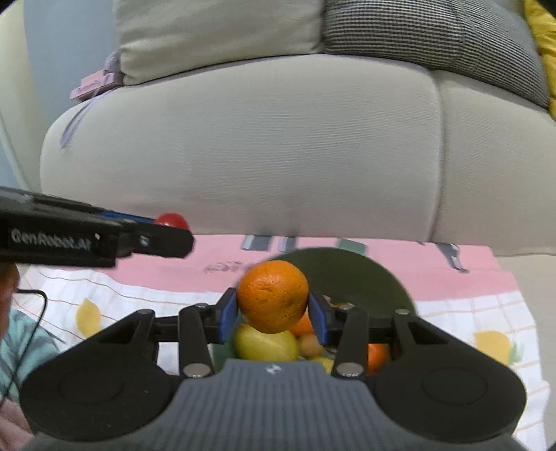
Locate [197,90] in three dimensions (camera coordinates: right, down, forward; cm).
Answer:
(-12.1, -23.4, 37.3)

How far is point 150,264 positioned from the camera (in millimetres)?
395

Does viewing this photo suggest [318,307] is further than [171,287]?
No

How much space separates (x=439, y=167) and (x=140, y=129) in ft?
1.664

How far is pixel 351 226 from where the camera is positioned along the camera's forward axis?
39.3 centimetres

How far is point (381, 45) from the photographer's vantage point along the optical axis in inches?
12.22

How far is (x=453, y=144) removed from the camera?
1.043 feet

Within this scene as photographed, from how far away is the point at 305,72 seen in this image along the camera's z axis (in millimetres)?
341

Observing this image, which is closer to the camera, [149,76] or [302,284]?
[302,284]

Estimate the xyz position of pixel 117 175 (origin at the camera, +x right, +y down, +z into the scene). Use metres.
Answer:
(-0.303, -0.115, 0.445)

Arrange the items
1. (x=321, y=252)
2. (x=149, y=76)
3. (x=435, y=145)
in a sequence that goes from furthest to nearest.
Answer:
(x=149, y=76)
(x=435, y=145)
(x=321, y=252)

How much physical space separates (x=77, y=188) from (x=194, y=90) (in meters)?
0.371

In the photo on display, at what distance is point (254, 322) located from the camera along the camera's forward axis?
0.130 meters

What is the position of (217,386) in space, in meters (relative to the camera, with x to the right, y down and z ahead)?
(-0.012, 0.034, 0.050)

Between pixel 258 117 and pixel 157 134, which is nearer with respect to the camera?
pixel 258 117

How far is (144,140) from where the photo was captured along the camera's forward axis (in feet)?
1.346

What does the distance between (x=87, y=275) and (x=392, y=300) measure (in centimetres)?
44.1

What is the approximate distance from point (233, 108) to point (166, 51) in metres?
0.190

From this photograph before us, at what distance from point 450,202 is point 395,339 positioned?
375mm

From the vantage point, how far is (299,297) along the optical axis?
12.9cm

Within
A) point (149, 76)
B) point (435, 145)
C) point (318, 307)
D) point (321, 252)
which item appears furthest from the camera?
point (149, 76)

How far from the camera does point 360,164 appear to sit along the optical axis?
0.358m
